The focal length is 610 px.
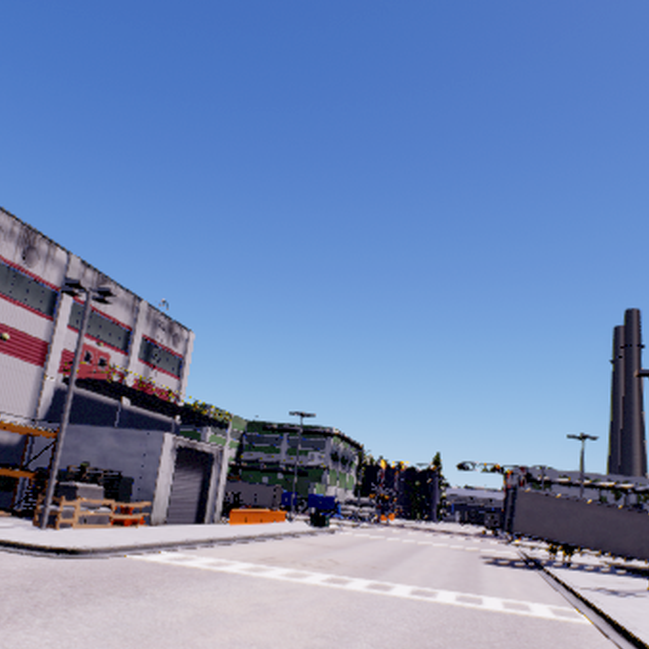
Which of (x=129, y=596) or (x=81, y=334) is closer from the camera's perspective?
(x=129, y=596)

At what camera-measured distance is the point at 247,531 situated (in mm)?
35791

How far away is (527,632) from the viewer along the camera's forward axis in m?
13.9

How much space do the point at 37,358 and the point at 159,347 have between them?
13.4 m

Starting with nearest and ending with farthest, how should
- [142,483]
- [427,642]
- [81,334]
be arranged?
[427,642] < [81,334] < [142,483]

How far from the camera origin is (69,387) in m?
24.9

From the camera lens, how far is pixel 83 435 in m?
33.3

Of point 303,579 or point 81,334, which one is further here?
point 81,334

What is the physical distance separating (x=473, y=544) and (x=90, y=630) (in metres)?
52.1

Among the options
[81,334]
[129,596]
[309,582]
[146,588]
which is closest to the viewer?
[129,596]

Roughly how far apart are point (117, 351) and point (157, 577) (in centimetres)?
2777

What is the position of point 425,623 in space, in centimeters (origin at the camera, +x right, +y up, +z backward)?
(236, -699, -1378)

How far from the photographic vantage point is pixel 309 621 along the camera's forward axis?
41.3 feet

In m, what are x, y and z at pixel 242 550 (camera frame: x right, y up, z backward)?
(-3.64, -10.09, -26.47)

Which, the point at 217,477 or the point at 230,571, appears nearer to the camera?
the point at 230,571

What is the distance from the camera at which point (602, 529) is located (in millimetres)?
34321

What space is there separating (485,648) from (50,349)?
3054cm

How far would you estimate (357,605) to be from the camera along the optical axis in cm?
1514

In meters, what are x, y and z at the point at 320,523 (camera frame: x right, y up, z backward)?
(-0.32, -16.88, -50.22)

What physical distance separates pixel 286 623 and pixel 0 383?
84.0 ft

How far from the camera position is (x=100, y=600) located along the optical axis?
12.5 meters

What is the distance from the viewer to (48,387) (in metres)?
35.0

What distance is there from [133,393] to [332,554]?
54.4ft
